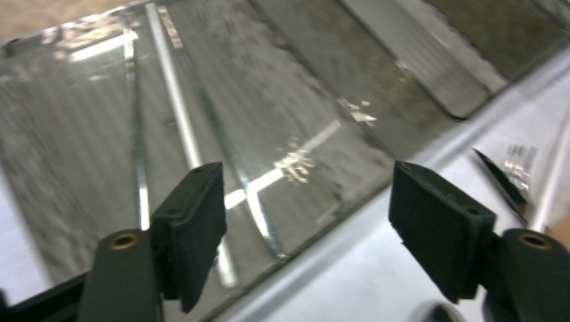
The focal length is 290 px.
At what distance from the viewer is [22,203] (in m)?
0.184

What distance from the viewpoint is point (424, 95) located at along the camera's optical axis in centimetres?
27.4

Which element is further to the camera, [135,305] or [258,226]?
[258,226]

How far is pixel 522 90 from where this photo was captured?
0.297 meters

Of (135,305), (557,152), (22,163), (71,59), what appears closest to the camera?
(135,305)

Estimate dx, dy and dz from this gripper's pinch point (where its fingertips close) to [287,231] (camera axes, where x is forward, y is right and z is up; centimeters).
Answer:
(9.0, -0.8, -4.2)

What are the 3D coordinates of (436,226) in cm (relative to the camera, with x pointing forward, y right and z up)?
(7.8, 4.0, -1.7)

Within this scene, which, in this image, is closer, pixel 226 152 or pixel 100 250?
pixel 100 250

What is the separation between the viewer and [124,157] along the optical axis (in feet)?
0.675

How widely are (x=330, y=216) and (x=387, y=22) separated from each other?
0.222m

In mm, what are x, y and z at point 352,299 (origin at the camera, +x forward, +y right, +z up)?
(192, 45, -92)

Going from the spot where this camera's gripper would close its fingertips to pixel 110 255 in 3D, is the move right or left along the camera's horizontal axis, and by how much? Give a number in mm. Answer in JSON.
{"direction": "left", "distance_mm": 46}

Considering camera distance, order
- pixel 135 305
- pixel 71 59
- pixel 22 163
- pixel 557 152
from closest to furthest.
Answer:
pixel 135 305
pixel 22 163
pixel 71 59
pixel 557 152

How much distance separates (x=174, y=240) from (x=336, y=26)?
0.222 m

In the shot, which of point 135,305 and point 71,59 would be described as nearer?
point 135,305

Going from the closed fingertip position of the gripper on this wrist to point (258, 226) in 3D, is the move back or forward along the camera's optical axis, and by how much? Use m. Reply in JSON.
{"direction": "forward", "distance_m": 0.088}

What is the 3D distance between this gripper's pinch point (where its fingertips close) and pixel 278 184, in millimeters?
104

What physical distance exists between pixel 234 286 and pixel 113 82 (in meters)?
0.181

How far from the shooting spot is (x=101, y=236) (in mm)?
183

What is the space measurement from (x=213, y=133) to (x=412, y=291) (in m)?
0.183

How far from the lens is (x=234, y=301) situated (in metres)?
0.181

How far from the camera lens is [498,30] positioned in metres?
0.277

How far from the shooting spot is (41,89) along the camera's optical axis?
8.56 inches

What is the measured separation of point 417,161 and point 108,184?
236 millimetres

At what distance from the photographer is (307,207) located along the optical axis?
212 millimetres

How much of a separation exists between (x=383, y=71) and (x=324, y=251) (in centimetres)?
17.1

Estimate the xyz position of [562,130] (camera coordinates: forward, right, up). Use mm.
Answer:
(283, 271, 30)
